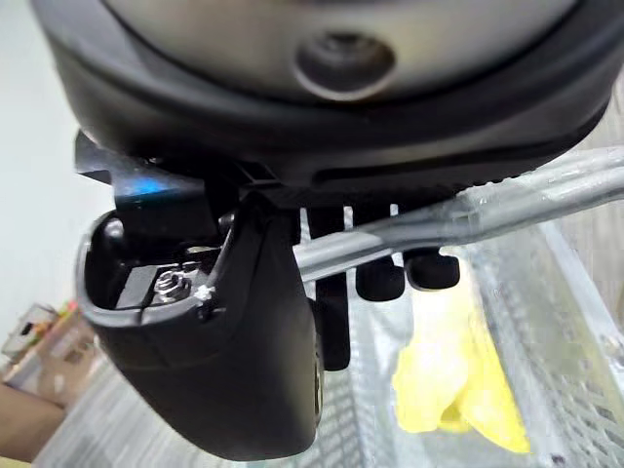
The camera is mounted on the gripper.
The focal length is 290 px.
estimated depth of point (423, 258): 4.4 inches
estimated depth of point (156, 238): 2.3 inches
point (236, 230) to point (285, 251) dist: 0.7 inches
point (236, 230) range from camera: 2.2 inches
